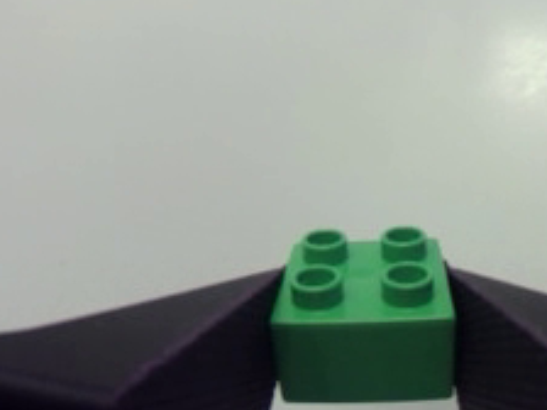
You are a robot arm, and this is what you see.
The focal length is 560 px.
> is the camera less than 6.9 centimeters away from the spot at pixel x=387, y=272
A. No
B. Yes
A
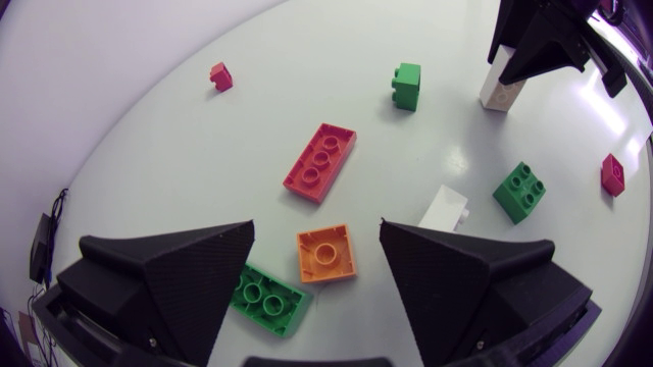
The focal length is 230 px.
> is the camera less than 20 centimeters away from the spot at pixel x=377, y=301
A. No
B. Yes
B
